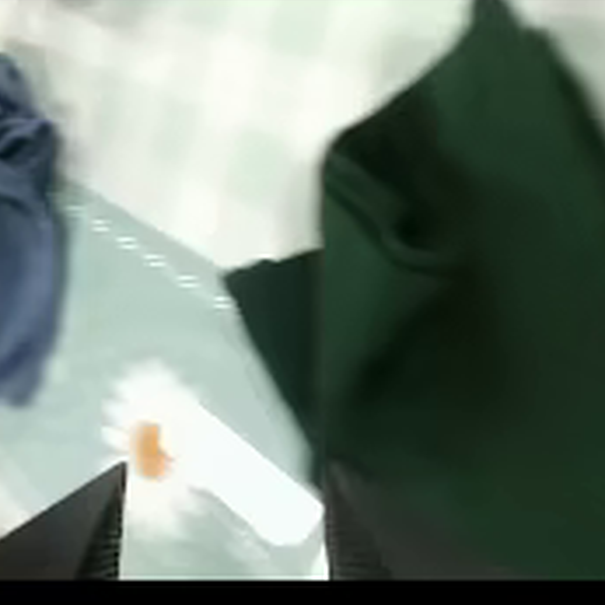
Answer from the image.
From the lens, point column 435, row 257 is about 0.360m away.
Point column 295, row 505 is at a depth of 0.440m.
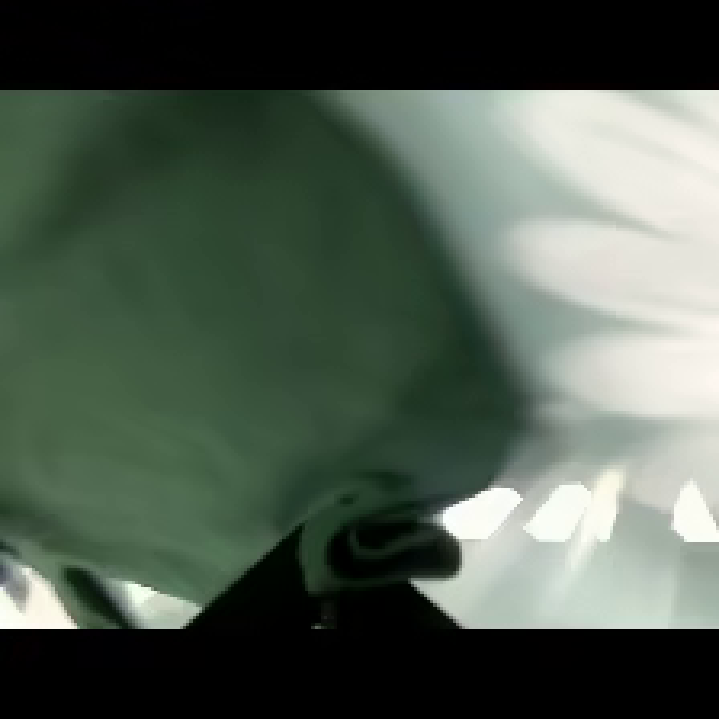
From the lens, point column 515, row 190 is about 0.128m away.
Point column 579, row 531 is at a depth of 0.162m.
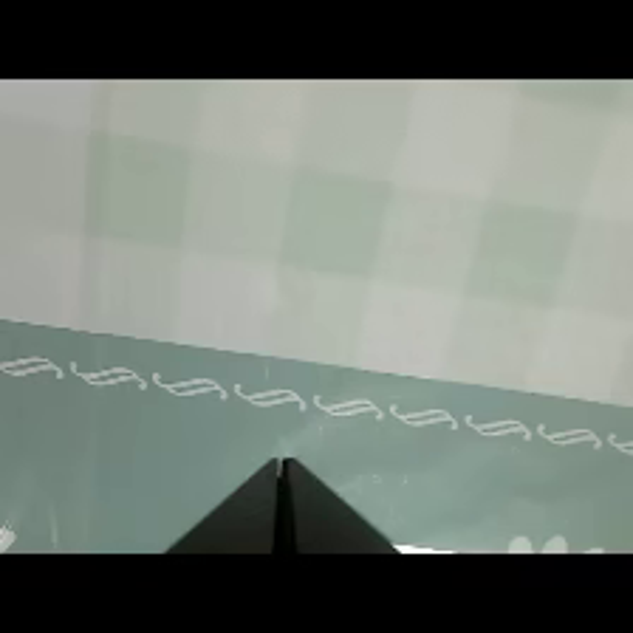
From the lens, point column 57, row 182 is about 0.264m away.
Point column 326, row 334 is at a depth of 0.295m.
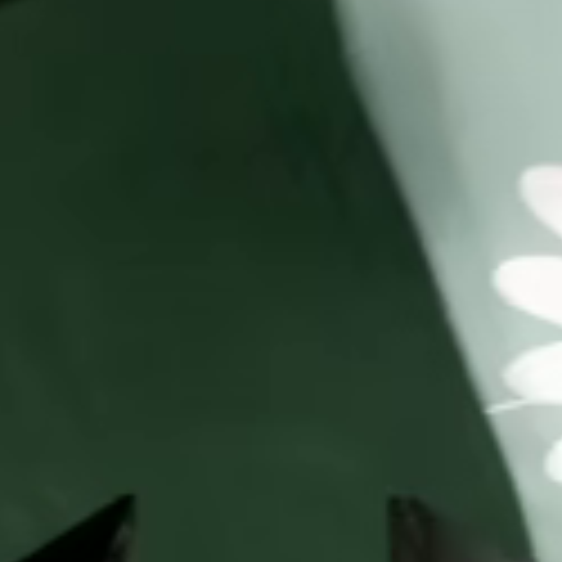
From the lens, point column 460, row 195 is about 0.221m away.
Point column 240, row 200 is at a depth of 0.243m.
